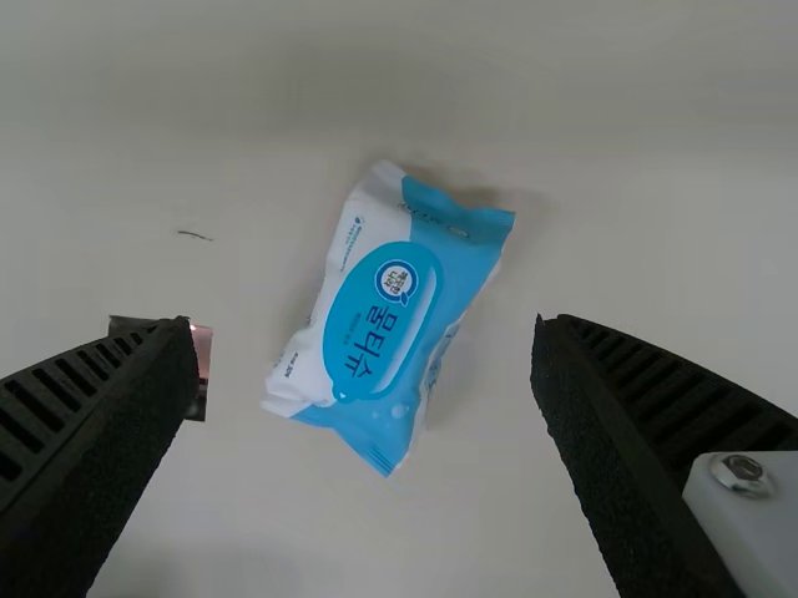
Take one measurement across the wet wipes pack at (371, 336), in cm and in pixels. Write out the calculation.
Real size ≈ 13.4 cm
Opposite edges: (328, 426), (442, 192)
Apparent size = √((442 − 328)² + (426 − 192)²) = 260 px
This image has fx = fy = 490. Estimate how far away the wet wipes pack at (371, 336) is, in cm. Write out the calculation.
Distance from the camera = focal length × real size ÷ apparent size = 490 × 13.4 ÷ 260 = 25.3 cm
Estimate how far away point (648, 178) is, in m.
0.263
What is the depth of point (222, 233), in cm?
29.3
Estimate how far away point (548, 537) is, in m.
0.276
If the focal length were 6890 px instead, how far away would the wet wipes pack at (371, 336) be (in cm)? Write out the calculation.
Distance from the camera = focal length × real size ÷ apparent size = 6890 × 13.4 ÷ 260 = 355.1 cm
